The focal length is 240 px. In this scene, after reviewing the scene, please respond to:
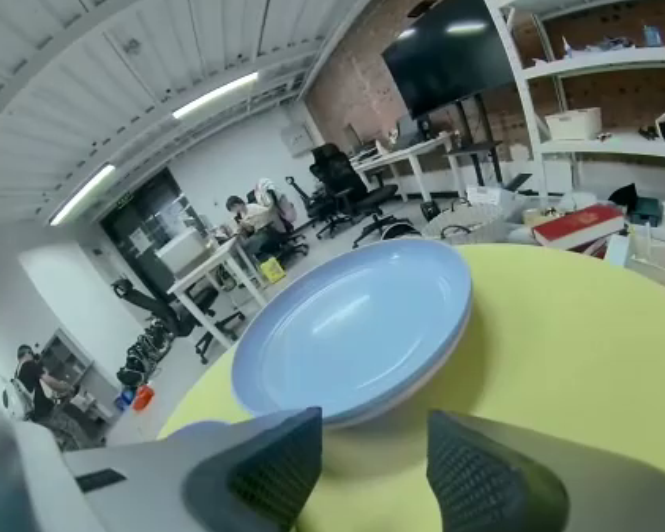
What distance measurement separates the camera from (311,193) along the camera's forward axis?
5195 millimetres

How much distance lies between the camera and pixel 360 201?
2.40m

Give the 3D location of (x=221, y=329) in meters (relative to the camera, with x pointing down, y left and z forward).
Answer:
(0.647, 1.199, 2.451)

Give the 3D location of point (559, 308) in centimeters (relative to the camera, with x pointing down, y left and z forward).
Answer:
(3.0, -17.8, 13.4)

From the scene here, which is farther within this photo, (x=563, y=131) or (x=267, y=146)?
(x=267, y=146)

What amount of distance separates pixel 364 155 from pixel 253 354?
3428 mm

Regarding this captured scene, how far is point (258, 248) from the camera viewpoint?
3.22m

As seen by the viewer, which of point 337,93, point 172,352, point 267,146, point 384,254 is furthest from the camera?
point 267,146

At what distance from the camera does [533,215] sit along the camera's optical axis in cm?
101.3

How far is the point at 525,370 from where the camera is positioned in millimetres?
115

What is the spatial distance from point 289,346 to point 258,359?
37 millimetres

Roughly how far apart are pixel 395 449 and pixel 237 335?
7.853 feet

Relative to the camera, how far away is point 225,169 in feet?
15.21

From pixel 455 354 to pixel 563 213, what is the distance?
1369 millimetres

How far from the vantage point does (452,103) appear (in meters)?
1.55

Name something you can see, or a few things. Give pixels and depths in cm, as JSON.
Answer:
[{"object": "stacked plate", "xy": [353, 330], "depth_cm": 24.2}]

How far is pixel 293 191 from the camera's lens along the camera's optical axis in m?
5.11
